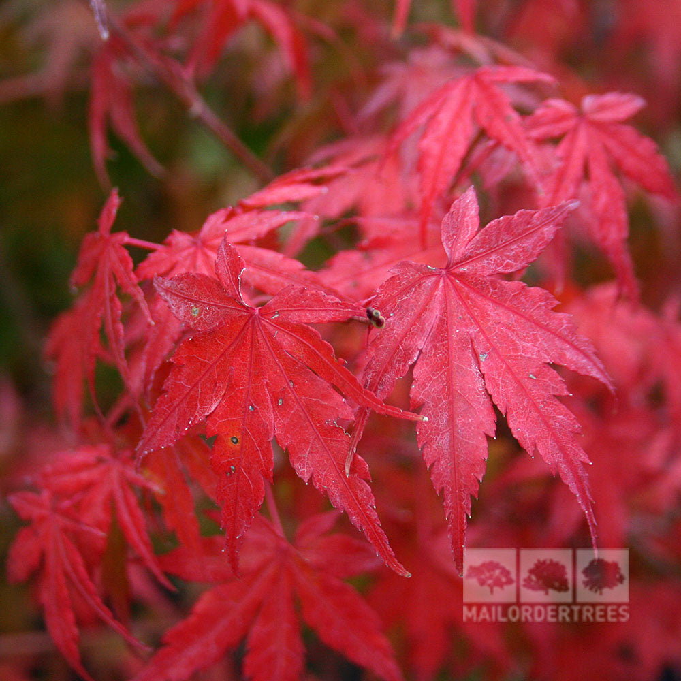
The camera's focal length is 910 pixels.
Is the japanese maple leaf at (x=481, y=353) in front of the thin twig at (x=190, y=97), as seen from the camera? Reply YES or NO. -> YES
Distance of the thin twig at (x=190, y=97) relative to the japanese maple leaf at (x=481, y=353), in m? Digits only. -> 0.112
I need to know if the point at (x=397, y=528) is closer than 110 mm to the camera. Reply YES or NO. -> NO
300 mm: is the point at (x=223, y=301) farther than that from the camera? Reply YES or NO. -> NO
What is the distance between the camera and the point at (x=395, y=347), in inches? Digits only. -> 6.1
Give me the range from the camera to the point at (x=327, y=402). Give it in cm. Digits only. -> 15.3
